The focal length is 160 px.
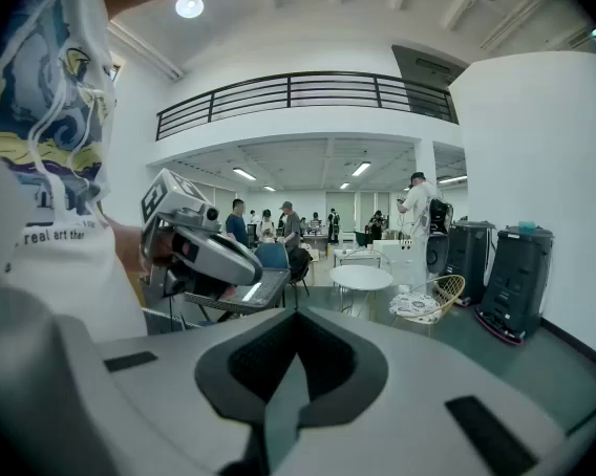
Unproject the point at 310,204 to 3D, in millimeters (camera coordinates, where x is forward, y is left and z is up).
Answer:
(5233, -403, 1110)

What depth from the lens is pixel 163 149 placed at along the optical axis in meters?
2.460

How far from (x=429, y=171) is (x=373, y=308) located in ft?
7.636

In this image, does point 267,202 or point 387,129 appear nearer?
point 387,129

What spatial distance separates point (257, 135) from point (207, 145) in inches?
38.10

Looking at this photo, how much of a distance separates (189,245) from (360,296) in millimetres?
2408

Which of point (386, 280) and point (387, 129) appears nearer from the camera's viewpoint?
point (386, 280)

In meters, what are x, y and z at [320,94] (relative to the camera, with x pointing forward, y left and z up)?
(2.122, -0.370, 2.431)

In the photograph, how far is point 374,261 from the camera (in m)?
2.469

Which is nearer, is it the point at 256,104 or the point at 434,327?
the point at 434,327

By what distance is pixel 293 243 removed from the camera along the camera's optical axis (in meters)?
3.145

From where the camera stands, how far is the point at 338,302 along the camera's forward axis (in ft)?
6.852

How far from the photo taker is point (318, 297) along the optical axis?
7.335 feet

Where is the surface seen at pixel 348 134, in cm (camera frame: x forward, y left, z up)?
(221.0, -81.3, 166.4)

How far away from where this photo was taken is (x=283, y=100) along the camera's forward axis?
2.161m

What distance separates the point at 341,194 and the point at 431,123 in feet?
10.781

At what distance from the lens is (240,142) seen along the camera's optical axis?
239.1 cm

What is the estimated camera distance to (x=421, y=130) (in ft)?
6.342

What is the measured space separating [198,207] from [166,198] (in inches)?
1.57

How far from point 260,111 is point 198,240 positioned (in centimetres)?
295.9

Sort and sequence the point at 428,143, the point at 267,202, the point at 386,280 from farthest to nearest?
the point at 267,202 > the point at 428,143 > the point at 386,280

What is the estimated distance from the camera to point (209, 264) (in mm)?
148

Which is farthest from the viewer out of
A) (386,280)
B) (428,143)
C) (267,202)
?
(267,202)
